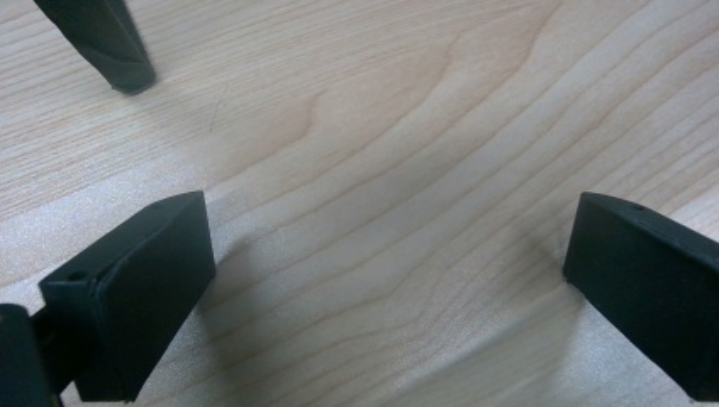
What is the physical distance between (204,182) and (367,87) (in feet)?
0.253

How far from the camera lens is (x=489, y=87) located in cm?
15.8

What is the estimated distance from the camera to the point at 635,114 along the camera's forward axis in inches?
6.11

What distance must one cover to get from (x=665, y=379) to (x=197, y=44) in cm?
22.0

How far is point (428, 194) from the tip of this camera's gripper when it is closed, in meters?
0.035

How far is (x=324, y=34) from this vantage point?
6.51 inches

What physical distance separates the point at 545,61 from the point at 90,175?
196 mm

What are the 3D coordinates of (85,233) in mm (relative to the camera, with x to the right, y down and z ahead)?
(-100, 11, 134)

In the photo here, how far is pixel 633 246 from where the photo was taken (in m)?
0.077

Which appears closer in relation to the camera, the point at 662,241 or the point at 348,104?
the point at 662,241

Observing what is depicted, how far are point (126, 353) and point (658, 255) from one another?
4.06 inches

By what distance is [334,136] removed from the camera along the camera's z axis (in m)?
0.149

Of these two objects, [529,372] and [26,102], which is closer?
[529,372]

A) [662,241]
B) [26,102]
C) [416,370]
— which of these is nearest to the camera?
[662,241]

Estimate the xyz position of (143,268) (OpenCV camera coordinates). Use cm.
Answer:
(-4.2, 1.3, 7.2)

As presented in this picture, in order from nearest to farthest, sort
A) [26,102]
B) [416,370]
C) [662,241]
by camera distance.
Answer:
1. [662,241]
2. [416,370]
3. [26,102]

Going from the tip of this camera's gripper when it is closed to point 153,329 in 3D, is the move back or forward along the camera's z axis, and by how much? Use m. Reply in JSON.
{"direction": "back", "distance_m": 0.037}

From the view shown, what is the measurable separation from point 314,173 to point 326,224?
0.021 m

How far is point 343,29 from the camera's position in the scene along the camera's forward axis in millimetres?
166

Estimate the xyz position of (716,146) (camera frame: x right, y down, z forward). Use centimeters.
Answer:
(14.8, -2.3, 15.1)

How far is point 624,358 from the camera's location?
124 mm

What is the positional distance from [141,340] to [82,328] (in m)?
0.012

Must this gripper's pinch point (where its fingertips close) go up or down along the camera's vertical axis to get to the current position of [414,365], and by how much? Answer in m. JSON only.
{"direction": "down", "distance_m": 0.048}

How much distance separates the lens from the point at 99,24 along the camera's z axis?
122 mm

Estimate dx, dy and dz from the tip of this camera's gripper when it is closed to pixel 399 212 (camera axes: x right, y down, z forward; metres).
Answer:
(0.005, -0.003, 0.027)

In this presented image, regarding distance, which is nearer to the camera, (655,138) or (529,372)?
(529,372)

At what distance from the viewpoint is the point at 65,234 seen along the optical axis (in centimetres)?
13.4
